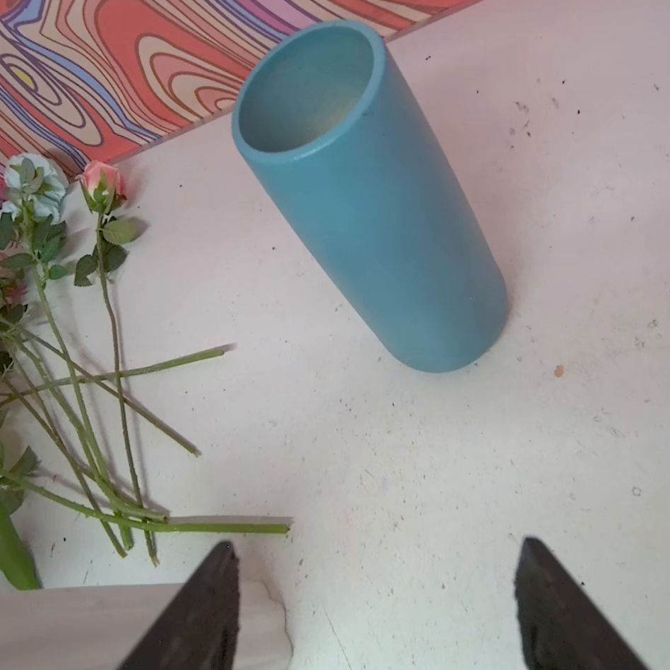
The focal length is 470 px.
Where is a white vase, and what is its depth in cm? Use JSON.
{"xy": [10, 651], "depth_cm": 18.4}
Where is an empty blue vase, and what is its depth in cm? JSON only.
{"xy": [372, 203], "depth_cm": 20.1}
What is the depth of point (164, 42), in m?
0.582
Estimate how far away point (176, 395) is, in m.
0.457
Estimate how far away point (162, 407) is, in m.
0.458
